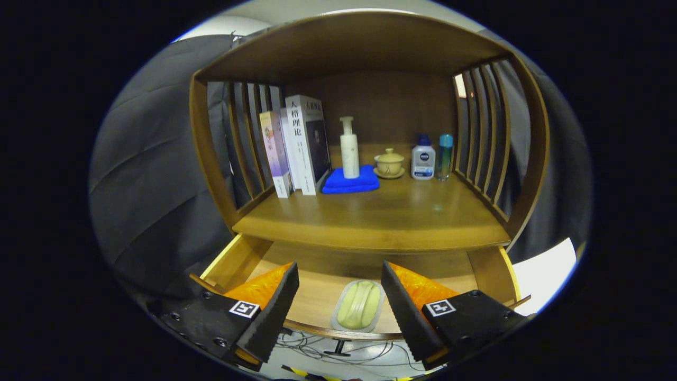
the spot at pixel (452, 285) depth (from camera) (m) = 0.237
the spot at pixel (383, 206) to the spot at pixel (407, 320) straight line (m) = 0.268
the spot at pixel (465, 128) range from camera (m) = 0.349
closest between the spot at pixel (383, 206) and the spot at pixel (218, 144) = spot at pixel (383, 206)
